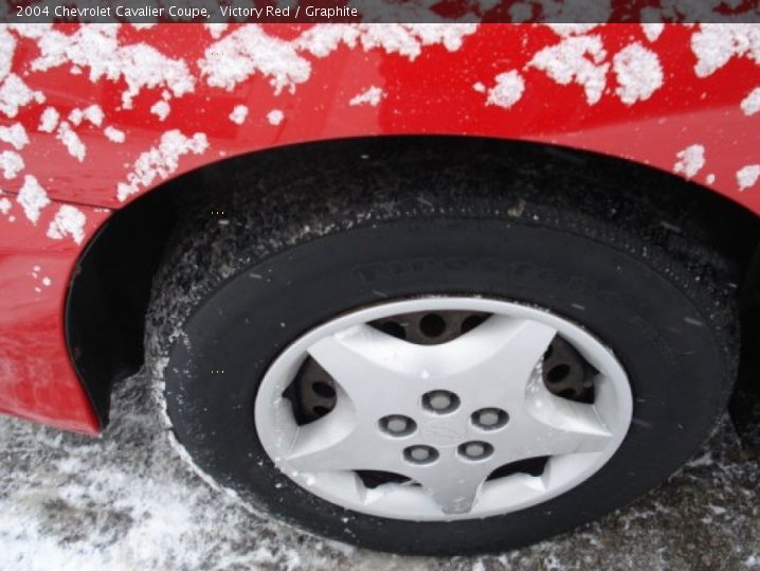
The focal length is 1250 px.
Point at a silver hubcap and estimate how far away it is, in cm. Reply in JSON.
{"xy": [442, 414], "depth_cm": 136.1}
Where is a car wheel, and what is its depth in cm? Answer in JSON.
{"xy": [444, 367], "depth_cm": 131.4}
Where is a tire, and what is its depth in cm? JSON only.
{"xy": [430, 260], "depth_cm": 123.1}
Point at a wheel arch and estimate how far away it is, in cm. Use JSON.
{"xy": [669, 204], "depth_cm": 127.2}
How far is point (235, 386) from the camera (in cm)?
134.4
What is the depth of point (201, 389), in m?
1.350
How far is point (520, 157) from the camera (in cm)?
124.9
